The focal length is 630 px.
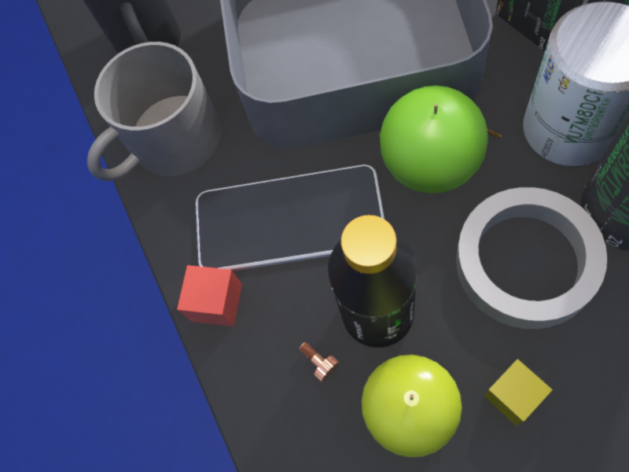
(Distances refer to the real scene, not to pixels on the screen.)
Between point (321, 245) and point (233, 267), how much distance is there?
0.073m

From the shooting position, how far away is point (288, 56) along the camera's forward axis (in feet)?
1.915

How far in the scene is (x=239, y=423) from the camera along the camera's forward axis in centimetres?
46.5

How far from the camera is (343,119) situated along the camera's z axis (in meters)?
0.521

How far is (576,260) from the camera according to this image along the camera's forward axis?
0.480 meters

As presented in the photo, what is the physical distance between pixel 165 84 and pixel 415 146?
24.2 centimetres

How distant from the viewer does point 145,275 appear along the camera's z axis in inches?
47.34

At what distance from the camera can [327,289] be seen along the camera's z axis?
1.628ft

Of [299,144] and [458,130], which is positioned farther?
[299,144]

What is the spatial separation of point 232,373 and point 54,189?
38.14 inches

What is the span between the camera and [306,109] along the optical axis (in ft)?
1.638

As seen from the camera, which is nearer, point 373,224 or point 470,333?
point 373,224

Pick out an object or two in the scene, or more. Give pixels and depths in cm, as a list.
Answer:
- bottle (373, 282): 36.4 cm
- phone (282, 217): 51.6 cm
- can (581, 86): 41.7 cm
- block (210, 296): 46.9 cm

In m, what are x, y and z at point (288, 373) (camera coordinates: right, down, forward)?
(-0.019, 0.103, 0.475)

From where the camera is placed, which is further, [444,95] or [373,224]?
[444,95]

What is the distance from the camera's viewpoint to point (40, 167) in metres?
1.329

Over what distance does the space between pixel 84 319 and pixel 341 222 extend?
83.0 centimetres

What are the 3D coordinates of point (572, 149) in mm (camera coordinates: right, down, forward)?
(197, -66, 482)
